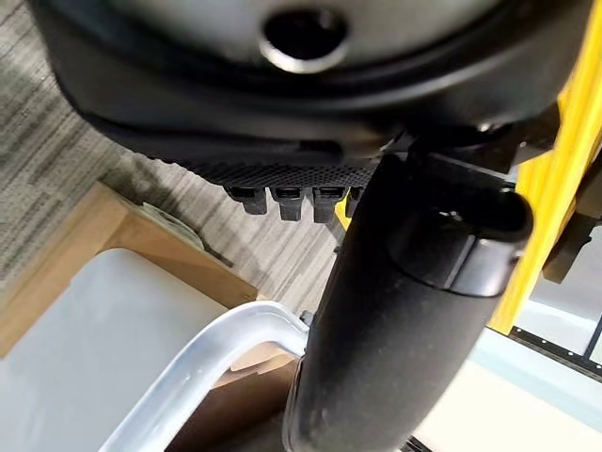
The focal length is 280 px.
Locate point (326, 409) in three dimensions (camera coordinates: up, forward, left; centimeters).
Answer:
(-5.2, 8.7, -0.3)

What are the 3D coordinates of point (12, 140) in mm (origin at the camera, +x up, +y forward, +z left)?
(144, 416, 448)

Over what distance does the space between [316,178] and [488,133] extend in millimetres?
49

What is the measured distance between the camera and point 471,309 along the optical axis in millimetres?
68

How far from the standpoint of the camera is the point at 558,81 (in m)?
0.049

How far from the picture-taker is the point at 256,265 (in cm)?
86.1

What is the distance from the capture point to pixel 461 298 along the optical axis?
66mm

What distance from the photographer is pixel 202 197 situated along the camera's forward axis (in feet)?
2.147

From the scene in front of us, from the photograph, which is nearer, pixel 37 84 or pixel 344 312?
pixel 344 312

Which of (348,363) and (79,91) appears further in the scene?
(348,363)

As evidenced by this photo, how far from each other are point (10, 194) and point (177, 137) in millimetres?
579

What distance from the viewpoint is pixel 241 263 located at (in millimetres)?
814

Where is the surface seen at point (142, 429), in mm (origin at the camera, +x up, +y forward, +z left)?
(-131, 195, 118)

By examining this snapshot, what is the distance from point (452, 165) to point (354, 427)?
80 mm

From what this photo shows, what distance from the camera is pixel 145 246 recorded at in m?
0.437

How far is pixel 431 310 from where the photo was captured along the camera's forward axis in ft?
0.223

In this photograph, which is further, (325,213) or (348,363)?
(325,213)

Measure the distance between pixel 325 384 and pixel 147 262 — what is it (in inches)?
14.26

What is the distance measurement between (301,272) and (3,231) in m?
0.762

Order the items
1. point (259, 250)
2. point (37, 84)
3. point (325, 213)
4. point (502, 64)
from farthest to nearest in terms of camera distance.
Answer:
point (259, 250), point (37, 84), point (325, 213), point (502, 64)

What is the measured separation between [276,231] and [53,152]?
0.531 meters

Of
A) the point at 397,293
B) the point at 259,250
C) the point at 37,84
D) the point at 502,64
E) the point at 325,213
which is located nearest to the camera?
the point at 502,64

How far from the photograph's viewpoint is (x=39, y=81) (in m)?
0.417
